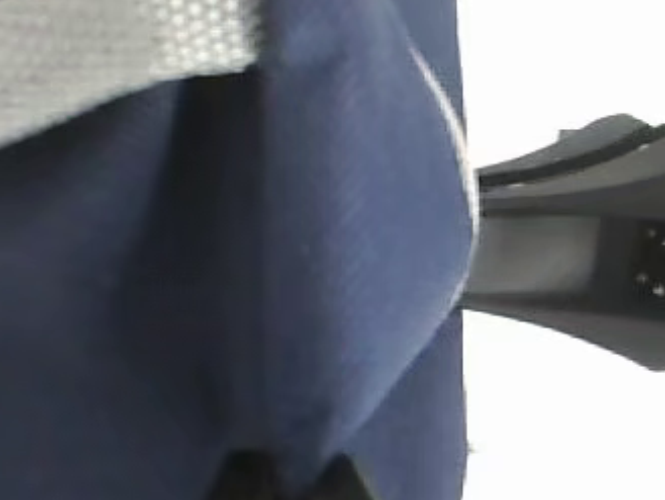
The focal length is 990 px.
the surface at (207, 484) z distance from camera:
13cm.
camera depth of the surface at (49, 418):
12cm.
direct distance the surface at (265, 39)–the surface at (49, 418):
5cm.
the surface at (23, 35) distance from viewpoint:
10cm.
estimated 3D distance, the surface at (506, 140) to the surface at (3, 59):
47cm.
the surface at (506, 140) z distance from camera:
55cm.
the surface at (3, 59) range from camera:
10cm.
